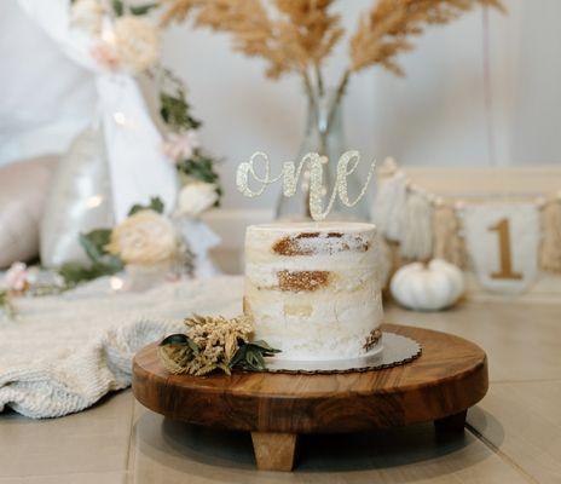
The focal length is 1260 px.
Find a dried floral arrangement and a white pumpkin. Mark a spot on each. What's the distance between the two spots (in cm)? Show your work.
Dried floral arrangement: at (214, 346), depth ≈ 104.6 cm
White pumpkin: at (428, 286), depth ≈ 178.4 cm
Gap across the image ≈ 26.5 cm
Depth gap = 178.4 - 104.6 = 73.8 cm
Distance = √(gap across the image² + depth gap²) = √(26.5² + 73.8²) = 78.4 cm
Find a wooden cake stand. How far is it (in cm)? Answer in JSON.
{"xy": [322, 397], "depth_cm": 97.3}
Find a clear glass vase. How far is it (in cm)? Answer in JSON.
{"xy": [330, 148], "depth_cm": 195.2}
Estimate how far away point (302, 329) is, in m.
1.064
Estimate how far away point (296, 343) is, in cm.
106.7
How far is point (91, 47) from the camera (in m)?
1.896
